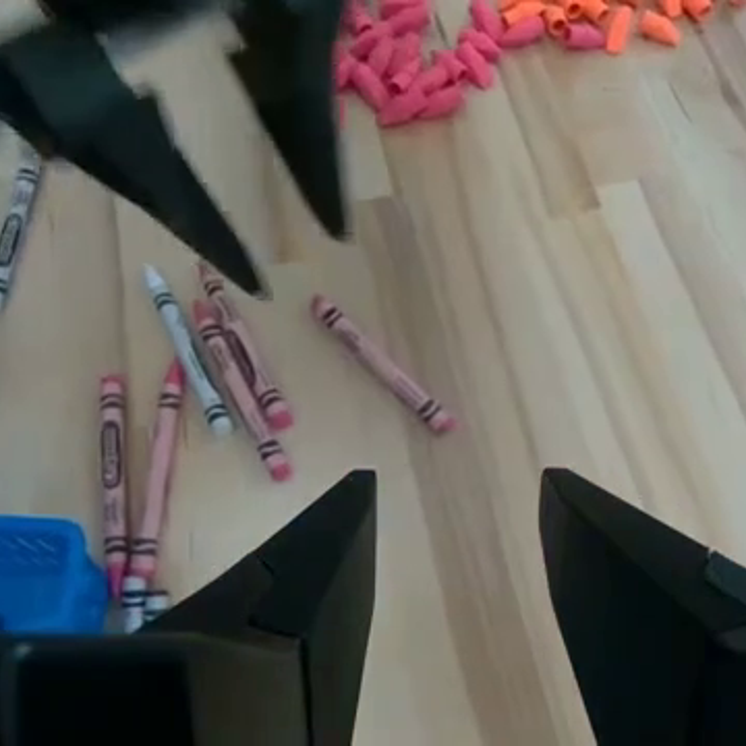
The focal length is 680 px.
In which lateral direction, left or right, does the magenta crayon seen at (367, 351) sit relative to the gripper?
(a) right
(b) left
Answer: (b) left
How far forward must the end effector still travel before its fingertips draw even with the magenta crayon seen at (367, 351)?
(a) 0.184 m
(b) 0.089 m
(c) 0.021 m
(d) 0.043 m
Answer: (a) 0.184 m
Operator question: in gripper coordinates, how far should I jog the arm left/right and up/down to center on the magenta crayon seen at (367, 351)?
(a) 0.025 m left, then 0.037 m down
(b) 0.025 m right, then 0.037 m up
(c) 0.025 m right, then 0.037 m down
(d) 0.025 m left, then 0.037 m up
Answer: (a) 0.025 m left, then 0.037 m down
